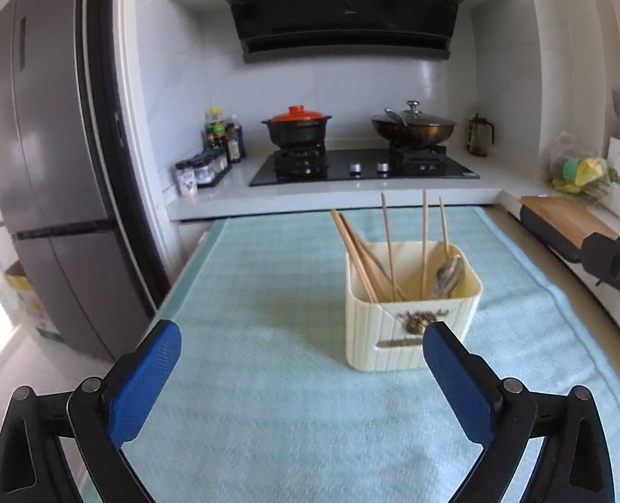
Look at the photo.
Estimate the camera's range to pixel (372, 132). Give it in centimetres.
120.9 centimetres
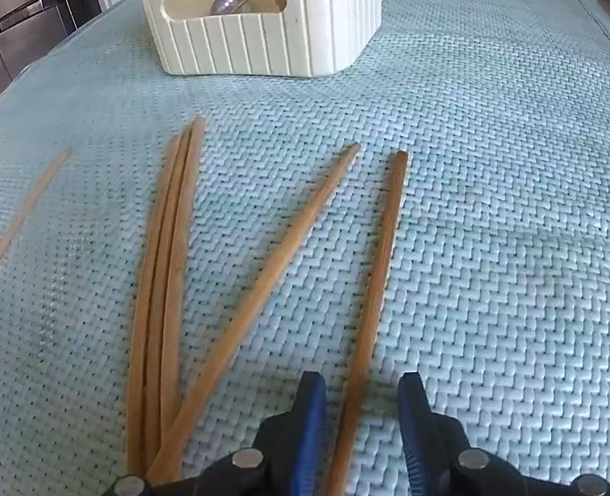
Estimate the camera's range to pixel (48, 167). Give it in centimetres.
23.9 centimetres
